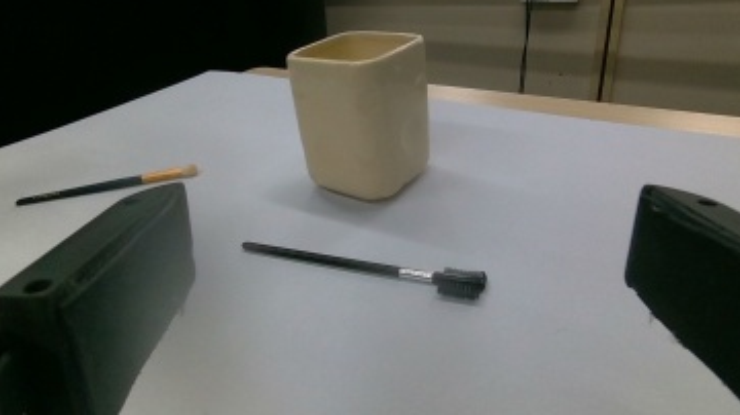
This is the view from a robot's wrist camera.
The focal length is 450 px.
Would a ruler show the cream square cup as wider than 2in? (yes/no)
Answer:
Yes
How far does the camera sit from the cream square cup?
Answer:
Approx. 11.7in
